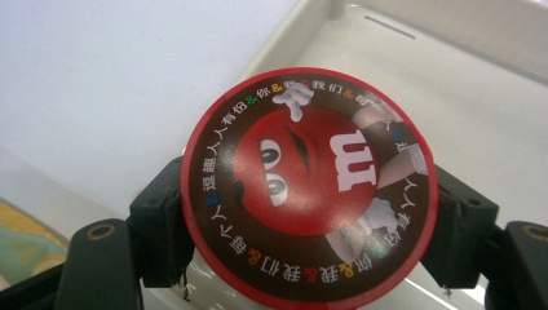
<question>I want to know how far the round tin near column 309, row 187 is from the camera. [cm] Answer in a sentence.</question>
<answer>Looking through the camera, the round tin near column 309, row 187 is about 7.2 centimetres away.</answer>
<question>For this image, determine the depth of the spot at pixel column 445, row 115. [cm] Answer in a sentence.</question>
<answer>Looking through the camera, the spot at pixel column 445, row 115 is about 15.9 centimetres away.</answer>
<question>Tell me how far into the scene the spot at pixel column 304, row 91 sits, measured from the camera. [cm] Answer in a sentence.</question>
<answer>The depth of the spot at pixel column 304, row 91 is 8.2 centimetres.</answer>
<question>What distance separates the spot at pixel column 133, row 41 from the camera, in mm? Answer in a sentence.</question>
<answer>The spot at pixel column 133, row 41 lies at roughly 185 millimetres from the camera.</answer>
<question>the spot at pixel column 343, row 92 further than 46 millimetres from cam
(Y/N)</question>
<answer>Y</answer>
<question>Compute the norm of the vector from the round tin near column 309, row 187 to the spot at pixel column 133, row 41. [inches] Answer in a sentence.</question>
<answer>The round tin near column 309, row 187 and the spot at pixel column 133, row 41 sit about 6.8 inches from each other.</answer>
